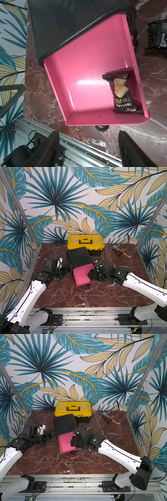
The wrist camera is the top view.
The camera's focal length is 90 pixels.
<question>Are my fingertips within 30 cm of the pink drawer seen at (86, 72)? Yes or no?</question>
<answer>Yes.</answer>
